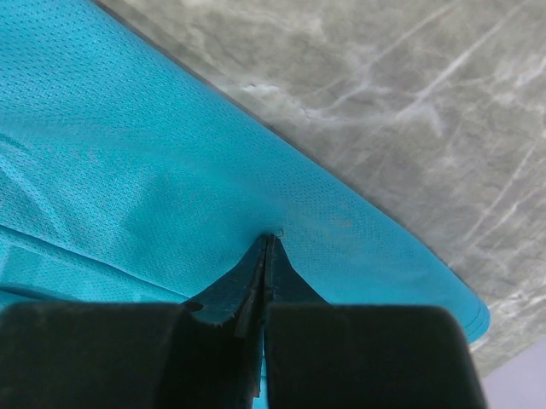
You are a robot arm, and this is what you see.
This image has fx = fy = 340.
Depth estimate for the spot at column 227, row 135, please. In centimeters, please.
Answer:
~11.8cm
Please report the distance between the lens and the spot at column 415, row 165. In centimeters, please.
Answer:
~14.5cm
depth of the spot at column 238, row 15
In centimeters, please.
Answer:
~10.0cm
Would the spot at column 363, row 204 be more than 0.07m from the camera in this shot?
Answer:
yes
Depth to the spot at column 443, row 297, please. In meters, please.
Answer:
~0.201m
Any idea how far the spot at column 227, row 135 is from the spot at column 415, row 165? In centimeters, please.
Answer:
~8.3cm
